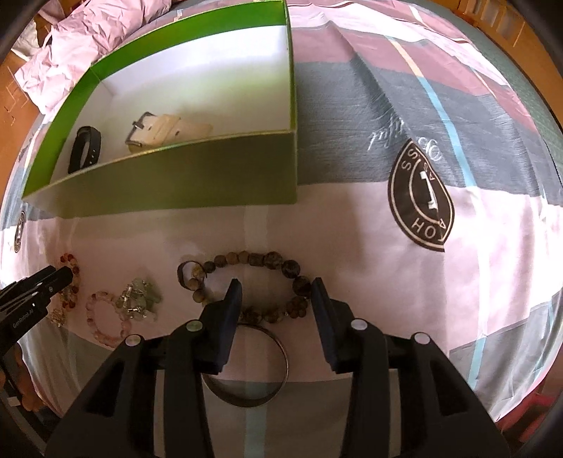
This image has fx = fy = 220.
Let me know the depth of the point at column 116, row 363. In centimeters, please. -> 4.9
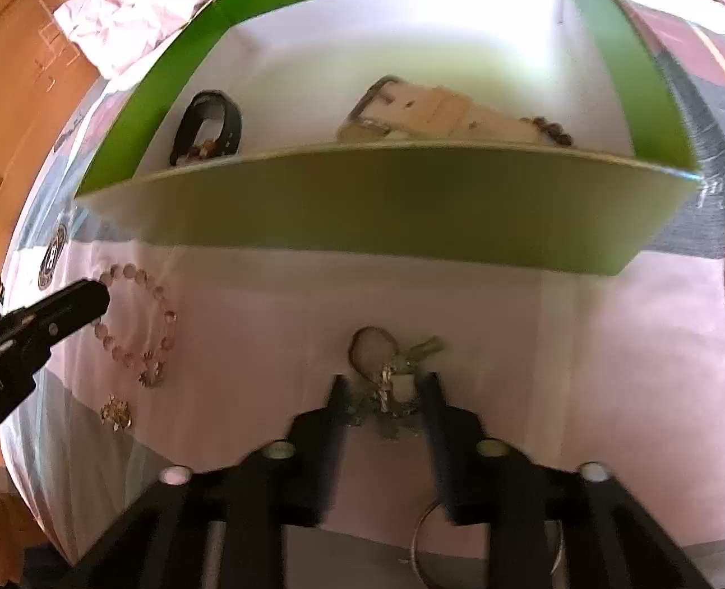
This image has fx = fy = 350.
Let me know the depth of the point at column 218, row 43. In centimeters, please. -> 21.2
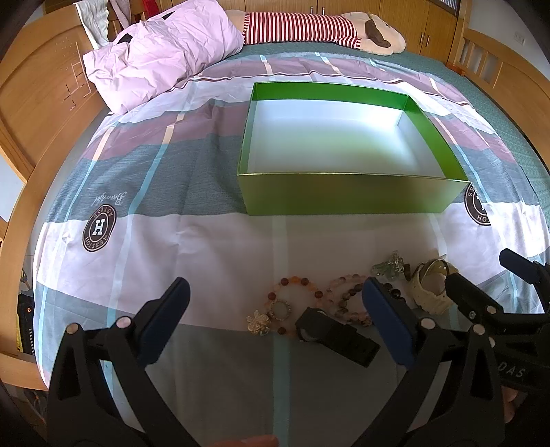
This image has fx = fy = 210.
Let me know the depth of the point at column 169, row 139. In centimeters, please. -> 32.6
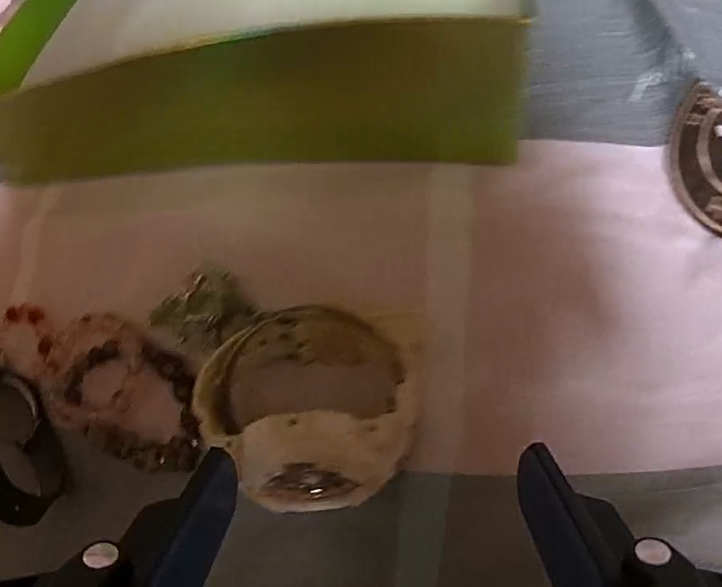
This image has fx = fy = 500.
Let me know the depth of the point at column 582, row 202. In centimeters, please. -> 17.6
